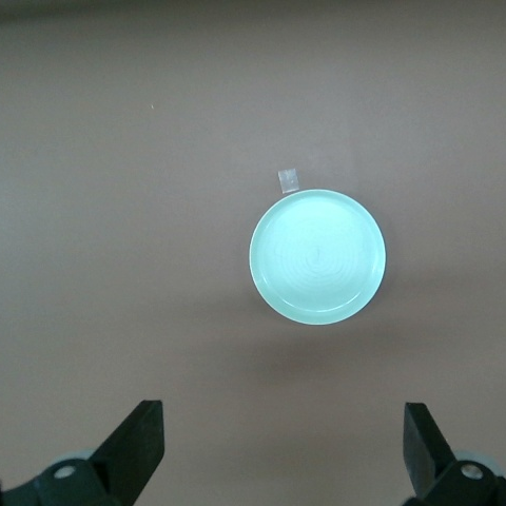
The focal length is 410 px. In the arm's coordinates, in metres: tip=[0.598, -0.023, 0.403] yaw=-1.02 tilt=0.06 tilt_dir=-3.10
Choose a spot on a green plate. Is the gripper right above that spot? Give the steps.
Green plate: at (318, 247)
Going straight down, the gripper lands at: (312, 262)
Offset right in the image ≈ 0.009 m
Offset up in the image ≈ 0.021 m
Image right, in the arm's axes = (cos(yaw), sin(yaw)) = (cos(-1.02), sin(-1.02)) = (0.523, -0.852)
Image up, in the arm's axes = (-sin(yaw), cos(yaw)) = (0.852, 0.523)
Move = offset right × image right + offset up × image up = 0.009 × (0.523, -0.852) + 0.021 × (0.852, 0.523) = (0.023, 0.003) m
New position = tip + move = (0.598, -0.023) + (0.023, 0.003) = (0.621, -0.020) m
Length of the move = √(0.023² + 0.003²) = 0.023 m
Lined up (within 0.02 m)? 0.023 ≥ 0.02, so no
